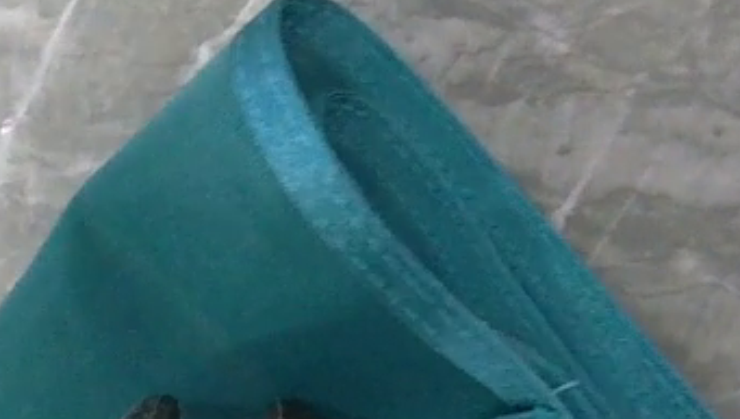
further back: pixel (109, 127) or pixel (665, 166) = pixel (109, 127)
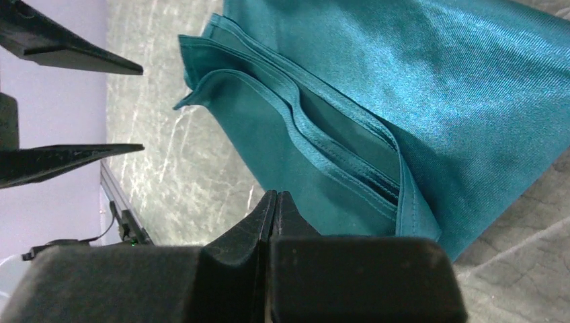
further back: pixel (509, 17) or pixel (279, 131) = pixel (279, 131)
